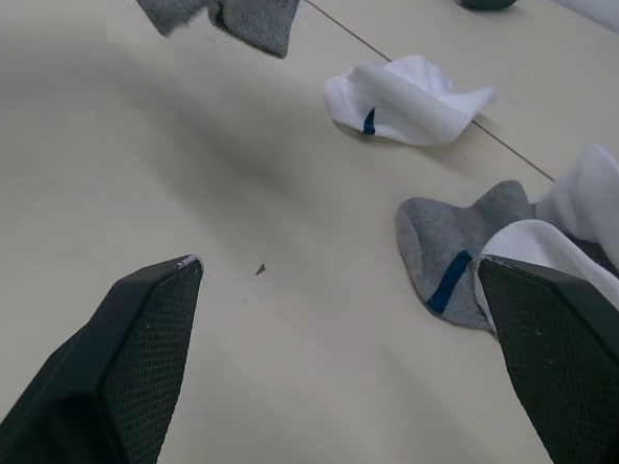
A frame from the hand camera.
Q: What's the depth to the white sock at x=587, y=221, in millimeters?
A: Approximately 211 mm.
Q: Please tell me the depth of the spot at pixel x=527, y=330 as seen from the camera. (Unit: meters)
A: Approximately 0.082 m.
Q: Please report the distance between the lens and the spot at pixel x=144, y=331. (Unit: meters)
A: Approximately 0.068 m.
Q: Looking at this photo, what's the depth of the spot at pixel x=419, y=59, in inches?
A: Approximately 13.1 in.
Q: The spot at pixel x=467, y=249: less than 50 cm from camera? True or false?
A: True.
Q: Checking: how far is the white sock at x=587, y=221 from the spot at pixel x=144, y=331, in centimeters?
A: Approximately 22.4 cm.
